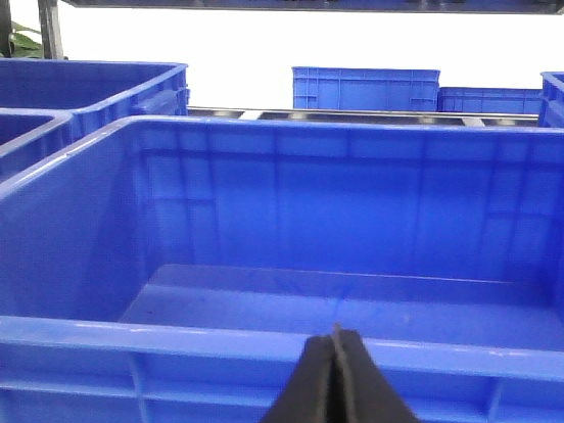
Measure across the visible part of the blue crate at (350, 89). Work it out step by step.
Real size ≈ 42.1 cm
Edge pixels: (293, 87), (437, 91)
Size in the image = √((437 - 293)² + (91 - 87)²) = 144 px
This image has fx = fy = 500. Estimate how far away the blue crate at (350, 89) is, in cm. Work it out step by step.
Depth = focal length · real size / size in the image = 500 · 42.1 / 144 = 146.2 cm
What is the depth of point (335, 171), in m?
0.480
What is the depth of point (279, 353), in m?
0.186
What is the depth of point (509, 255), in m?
0.504
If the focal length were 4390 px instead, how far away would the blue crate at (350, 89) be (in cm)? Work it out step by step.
Depth = focal length · real size / size in the image = 4390 · 42.1 / 144 = 1283.5 cm
